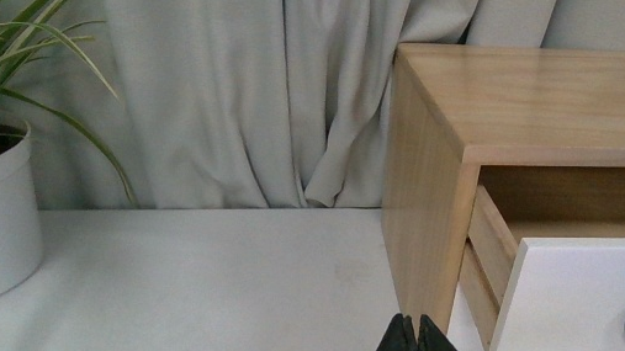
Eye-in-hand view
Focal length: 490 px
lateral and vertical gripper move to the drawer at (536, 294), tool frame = right 6.9 cm, down 6.4 cm
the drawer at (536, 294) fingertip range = 13.6 cm
